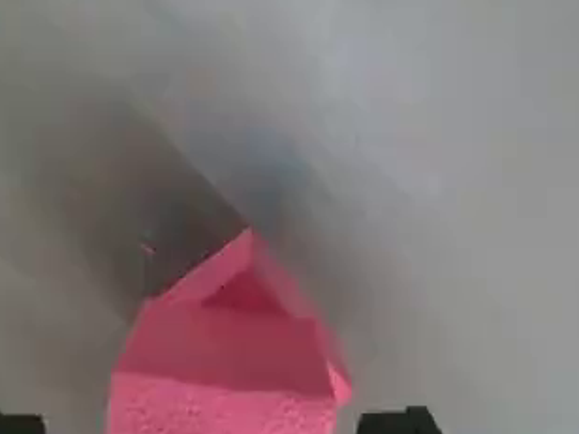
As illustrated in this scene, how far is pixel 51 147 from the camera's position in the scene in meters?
0.293

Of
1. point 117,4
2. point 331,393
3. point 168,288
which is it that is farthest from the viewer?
point 168,288

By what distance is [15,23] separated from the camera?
282 mm

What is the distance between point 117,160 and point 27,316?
0.079 meters

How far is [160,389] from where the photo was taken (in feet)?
0.613

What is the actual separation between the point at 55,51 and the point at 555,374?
0.254m

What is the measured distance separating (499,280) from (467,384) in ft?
0.159

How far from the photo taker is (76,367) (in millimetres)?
313

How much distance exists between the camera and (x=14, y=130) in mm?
291

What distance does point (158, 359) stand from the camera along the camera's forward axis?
0.198 meters

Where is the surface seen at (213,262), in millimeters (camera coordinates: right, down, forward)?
(-31, 18, 295)

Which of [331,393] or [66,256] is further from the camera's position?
[66,256]

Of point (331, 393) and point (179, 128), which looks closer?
point (331, 393)

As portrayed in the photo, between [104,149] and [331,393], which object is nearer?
[331,393]

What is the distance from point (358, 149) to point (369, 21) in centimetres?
5.1

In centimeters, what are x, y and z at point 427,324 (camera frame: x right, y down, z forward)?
(5.9, 4.6, 31.8)

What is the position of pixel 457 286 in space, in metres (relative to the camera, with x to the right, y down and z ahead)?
(0.071, 0.030, 0.315)

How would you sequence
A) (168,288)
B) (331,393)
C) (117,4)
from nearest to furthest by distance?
(331,393)
(117,4)
(168,288)

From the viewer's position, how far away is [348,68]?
0.963 ft

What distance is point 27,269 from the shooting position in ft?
0.995

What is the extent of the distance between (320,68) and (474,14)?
2.56 inches

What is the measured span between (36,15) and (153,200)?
8.7 centimetres

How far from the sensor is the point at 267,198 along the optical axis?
0.994ft
